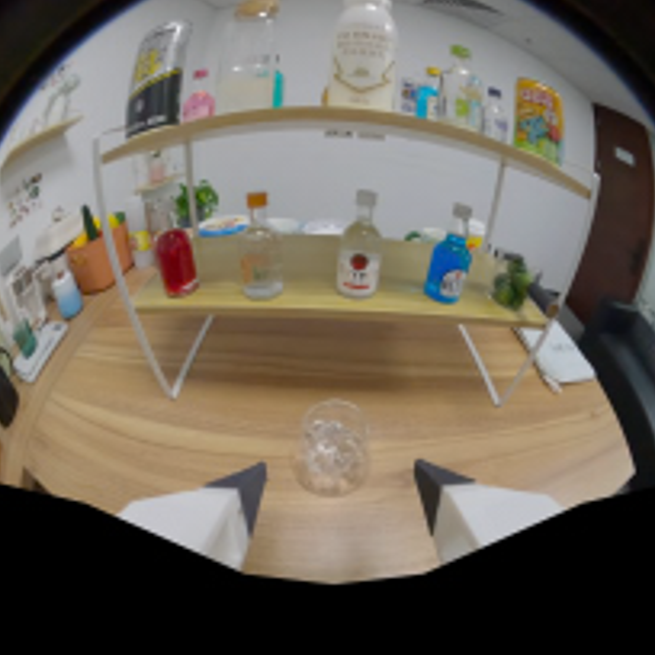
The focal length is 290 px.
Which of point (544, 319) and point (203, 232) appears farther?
point (203, 232)

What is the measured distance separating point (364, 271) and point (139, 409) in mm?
356

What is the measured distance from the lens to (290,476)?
277mm

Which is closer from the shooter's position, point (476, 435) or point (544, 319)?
point (544, 319)

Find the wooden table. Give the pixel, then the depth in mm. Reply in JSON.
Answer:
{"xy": [184, 422], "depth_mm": 321}

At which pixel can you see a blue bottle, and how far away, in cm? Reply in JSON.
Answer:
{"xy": [447, 261], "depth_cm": 24.2}

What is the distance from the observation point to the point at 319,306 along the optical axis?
0.827 feet

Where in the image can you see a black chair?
(650, 380)

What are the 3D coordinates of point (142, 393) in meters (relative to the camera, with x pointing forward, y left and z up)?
(0.348, 0.279, -0.098)

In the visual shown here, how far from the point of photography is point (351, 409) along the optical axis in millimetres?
267

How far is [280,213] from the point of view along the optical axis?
77.56 inches

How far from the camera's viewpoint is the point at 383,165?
1719 millimetres

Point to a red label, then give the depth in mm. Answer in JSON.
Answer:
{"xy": [358, 248], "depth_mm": 233}

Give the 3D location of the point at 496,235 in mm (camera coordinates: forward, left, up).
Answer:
(1995, -1434, 793)

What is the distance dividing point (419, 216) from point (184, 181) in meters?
1.74

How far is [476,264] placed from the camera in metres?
0.36

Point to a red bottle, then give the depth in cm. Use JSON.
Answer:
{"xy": [174, 261], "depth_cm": 23.8}

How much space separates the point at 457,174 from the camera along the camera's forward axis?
1709 millimetres

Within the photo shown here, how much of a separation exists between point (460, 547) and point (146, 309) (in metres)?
0.32

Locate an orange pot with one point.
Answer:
[91,261]

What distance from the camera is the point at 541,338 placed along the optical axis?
0.27m

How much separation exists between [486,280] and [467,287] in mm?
50

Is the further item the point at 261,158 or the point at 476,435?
the point at 261,158
